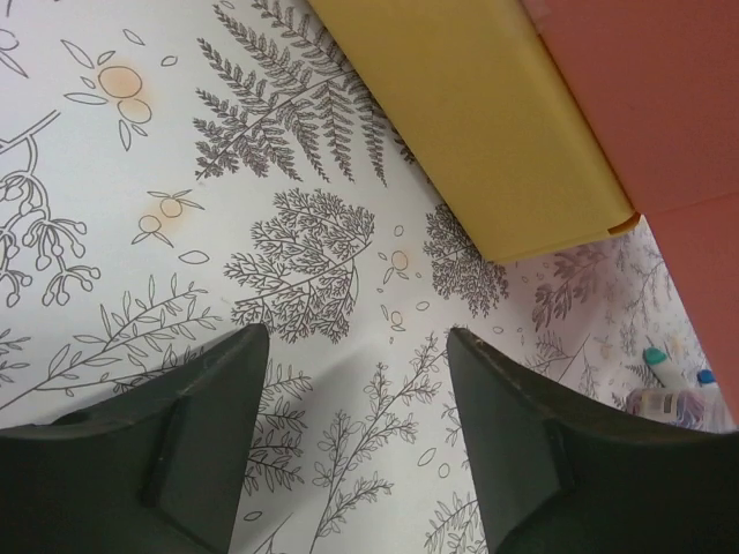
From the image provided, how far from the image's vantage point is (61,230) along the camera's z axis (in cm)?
12.7

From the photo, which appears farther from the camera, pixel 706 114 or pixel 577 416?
pixel 706 114

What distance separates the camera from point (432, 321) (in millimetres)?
203

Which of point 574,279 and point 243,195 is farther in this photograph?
point 574,279

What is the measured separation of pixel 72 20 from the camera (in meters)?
0.139

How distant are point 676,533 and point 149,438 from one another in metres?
0.070

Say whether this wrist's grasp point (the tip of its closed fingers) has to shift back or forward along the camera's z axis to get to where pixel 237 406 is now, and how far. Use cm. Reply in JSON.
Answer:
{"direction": "back", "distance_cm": 3.3}

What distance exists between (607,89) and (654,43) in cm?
1.8

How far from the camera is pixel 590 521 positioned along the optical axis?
6.2cm

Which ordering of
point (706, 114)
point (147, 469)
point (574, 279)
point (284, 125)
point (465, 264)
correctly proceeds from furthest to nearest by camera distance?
1. point (574, 279)
2. point (465, 264)
3. point (284, 125)
4. point (706, 114)
5. point (147, 469)

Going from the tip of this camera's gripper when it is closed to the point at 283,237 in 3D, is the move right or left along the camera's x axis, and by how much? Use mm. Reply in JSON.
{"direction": "left", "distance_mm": 27}

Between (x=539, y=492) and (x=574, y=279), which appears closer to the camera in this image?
(x=539, y=492)

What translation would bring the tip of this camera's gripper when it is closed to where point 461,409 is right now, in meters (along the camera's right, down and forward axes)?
(0.031, 0.020, -0.016)

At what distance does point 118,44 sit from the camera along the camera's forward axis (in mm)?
146

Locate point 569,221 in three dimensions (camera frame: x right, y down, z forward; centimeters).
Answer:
(8.5, -2.5, 18.4)

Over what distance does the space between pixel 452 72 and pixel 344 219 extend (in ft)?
0.229

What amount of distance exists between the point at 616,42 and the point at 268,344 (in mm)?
146

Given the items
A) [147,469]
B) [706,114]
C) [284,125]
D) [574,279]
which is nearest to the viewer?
[147,469]

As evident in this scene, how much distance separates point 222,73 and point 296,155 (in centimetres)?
3.9

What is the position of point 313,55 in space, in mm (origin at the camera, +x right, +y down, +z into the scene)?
(-20, -97, 193)

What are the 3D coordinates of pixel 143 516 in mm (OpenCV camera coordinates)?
(-33, 36, 68)

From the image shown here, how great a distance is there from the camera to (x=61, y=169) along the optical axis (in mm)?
130

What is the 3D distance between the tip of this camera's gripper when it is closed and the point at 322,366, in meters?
0.025

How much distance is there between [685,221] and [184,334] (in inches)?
6.94

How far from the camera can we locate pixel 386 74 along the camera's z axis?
0.190 metres

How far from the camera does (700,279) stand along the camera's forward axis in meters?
0.170

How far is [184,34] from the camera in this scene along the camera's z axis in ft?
0.526
